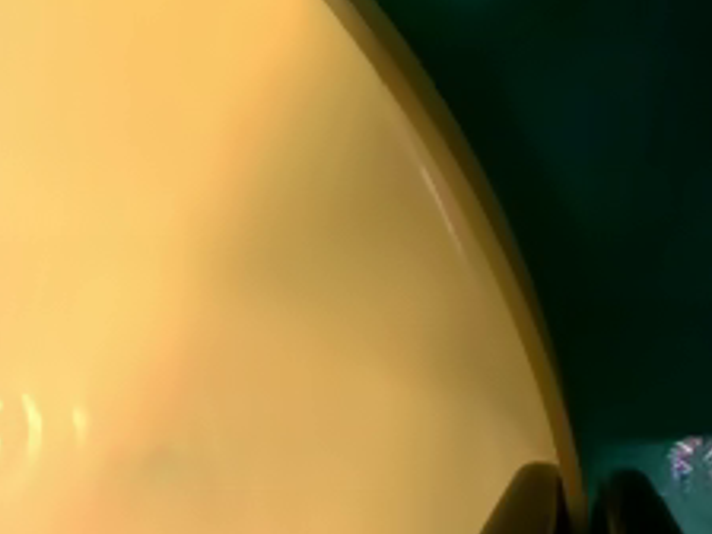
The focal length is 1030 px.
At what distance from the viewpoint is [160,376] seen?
0.127 m

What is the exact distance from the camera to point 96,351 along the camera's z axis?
13.0cm

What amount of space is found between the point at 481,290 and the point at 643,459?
25 mm

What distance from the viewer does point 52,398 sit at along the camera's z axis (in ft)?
0.447

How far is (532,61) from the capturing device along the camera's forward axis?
0.315ft

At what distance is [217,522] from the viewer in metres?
0.132

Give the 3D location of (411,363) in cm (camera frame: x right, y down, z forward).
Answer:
(0.6, 1.0, 11.0)

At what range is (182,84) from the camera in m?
0.110

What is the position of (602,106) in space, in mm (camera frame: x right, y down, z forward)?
(23, -15, 95)

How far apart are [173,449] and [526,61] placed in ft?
0.211

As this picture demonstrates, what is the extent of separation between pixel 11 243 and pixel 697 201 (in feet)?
0.258

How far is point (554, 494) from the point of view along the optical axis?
87 millimetres

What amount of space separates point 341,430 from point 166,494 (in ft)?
0.091

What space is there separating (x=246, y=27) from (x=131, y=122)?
0.019 metres

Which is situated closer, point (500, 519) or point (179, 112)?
point (500, 519)

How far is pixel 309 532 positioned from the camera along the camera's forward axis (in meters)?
0.126

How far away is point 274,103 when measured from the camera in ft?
0.346

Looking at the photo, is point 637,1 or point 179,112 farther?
point 179,112

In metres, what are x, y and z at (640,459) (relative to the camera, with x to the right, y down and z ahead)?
(0.030, 0.020, 0.107)

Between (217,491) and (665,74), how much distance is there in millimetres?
73
